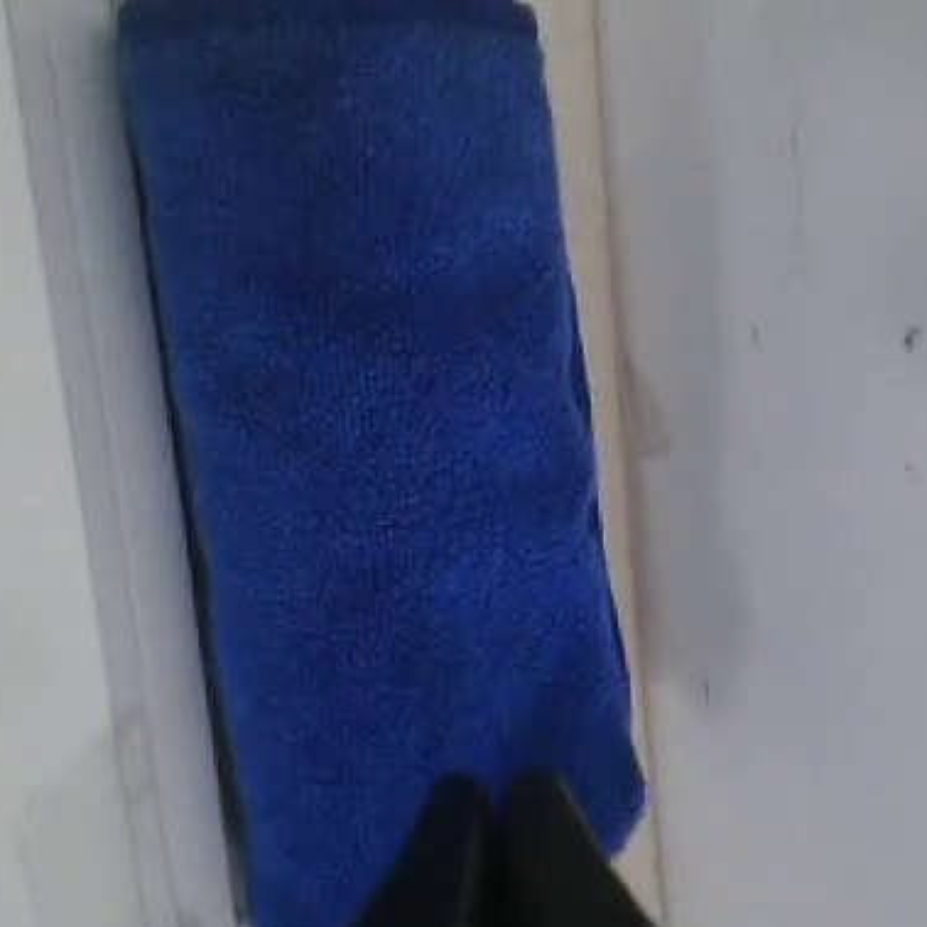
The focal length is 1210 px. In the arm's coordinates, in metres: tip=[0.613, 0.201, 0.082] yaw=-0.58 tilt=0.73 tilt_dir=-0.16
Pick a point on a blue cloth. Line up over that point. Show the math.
Blue cloth: at (347, 158)
Spot straight below the gripper: (142, 705)
Gap right in the image ≈ 0.017 m
Gap up in the image ≈ 0.080 m
Image right, in the arm's axes = (cos(yaw), sin(yaw)) = (cos(-0.58), sin(-0.58)) = (0.836, -0.548)
Image up, in the arm's axes = (-sin(yaw), cos(yaw)) = (0.548, 0.836)
Move = gap right * image right + gap up * image up = 0.017 * (0.836, -0.548) + 0.080 * (0.548, 0.836) = (0.058, 0.058) m
Goal = tip + move = (0.613, 0.201) + (0.058, 0.058) = (0.671, 0.259) m
Length of the move = sqrt(0.058^2 + 0.058^2) = 0.082 m
Lined up before the move (within 0.02 m)? 0.082 >= 0.02, so no
